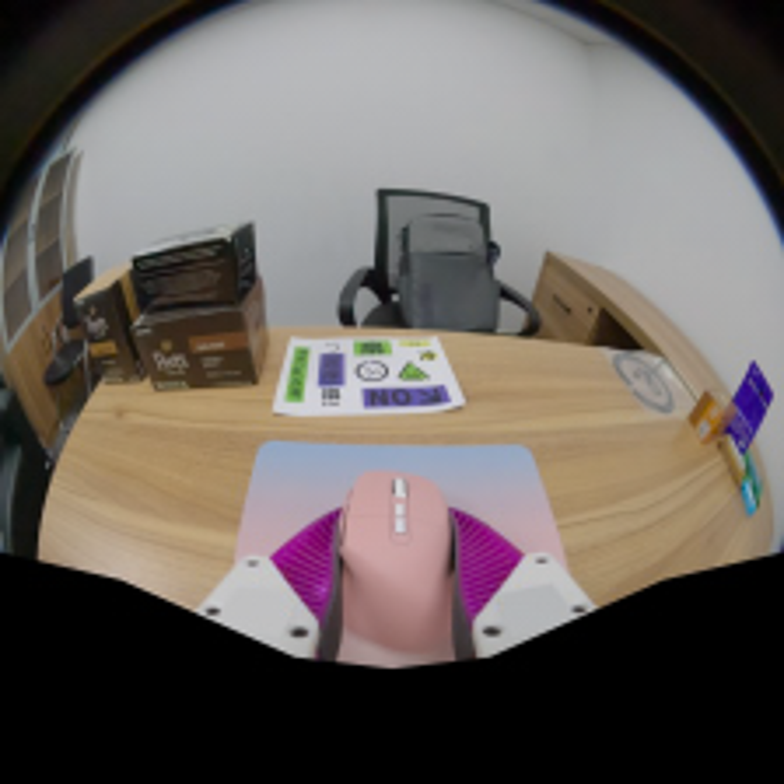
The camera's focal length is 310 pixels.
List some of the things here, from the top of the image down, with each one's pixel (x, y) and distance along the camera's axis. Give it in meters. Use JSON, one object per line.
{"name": "black office chair", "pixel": [397, 208], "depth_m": 0.935}
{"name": "gray backpack", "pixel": [446, 260], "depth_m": 0.921}
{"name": "black box", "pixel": [208, 267], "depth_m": 0.233}
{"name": "wooden cabinet", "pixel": [579, 302], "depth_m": 0.905}
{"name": "brown cardboard box", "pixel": [225, 344], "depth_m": 0.280}
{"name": "white sticker sheet", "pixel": [414, 372], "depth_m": 0.366}
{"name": "pink and blue mouse pad", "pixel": [495, 495], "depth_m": 0.246}

